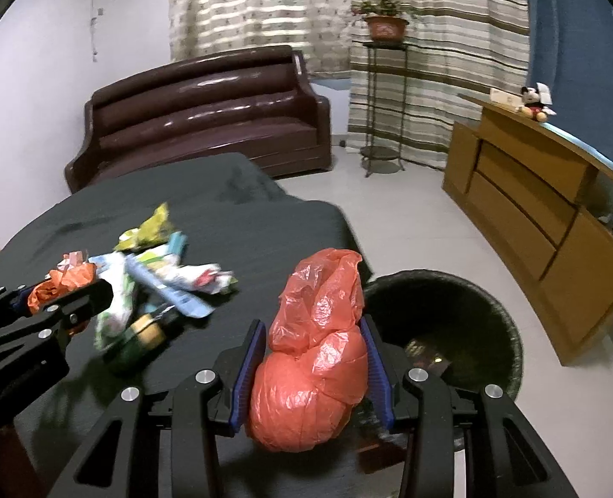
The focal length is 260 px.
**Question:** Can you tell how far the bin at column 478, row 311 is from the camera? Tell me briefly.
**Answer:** Measured from the camera, the bin at column 478, row 311 is 29.4cm away.

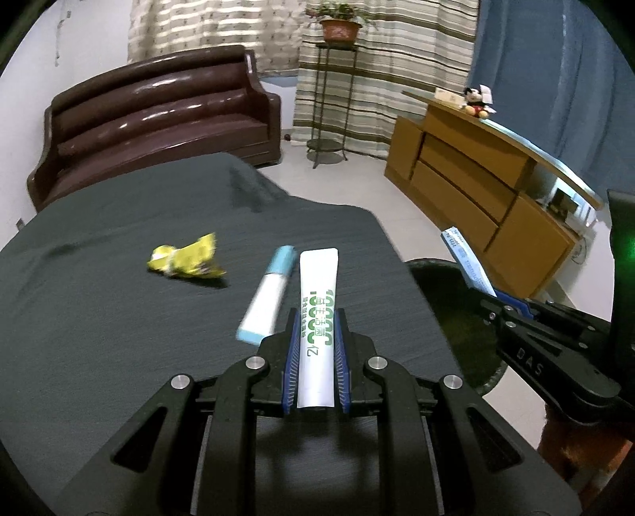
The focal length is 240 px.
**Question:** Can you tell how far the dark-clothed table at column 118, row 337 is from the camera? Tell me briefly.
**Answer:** Measured from the camera, the dark-clothed table at column 118, row 337 is 14.3cm away.

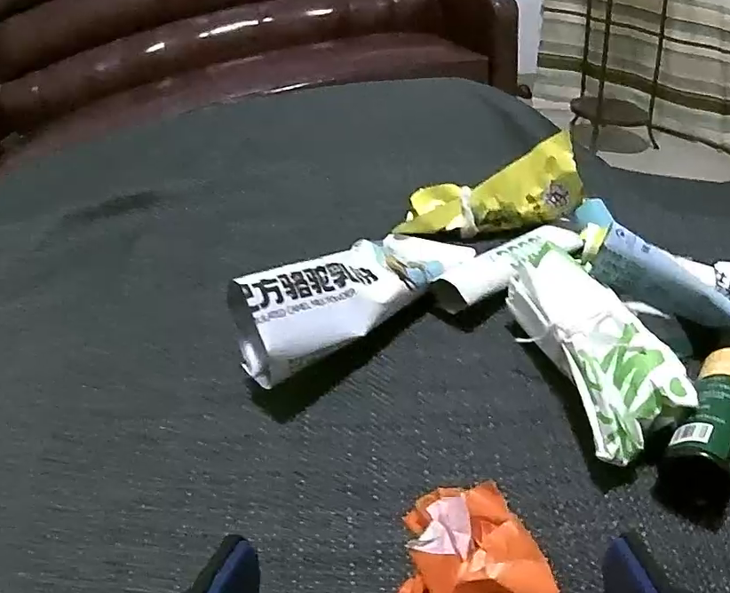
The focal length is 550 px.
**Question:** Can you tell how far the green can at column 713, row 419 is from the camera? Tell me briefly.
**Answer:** Measured from the camera, the green can at column 713, row 419 is 12.8cm away.

